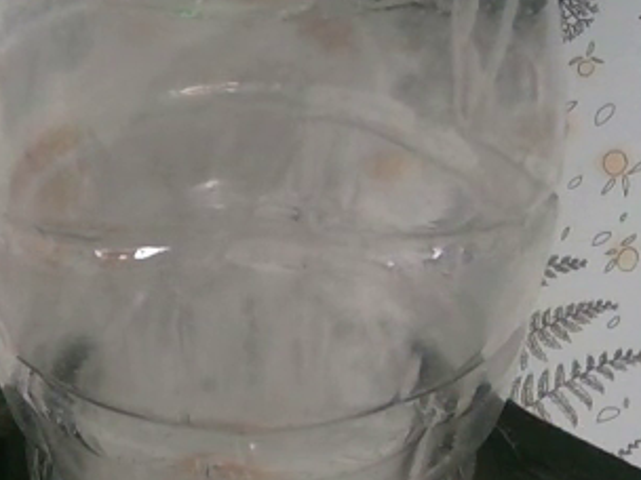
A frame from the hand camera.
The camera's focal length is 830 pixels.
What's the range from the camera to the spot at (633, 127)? around 29.9 cm
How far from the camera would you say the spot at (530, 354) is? around 30.5 cm
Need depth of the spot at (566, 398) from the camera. around 29.9 cm
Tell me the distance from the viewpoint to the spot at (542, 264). around 30.4 cm
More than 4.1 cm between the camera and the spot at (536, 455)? yep
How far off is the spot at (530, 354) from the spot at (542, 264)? around 3.3 cm
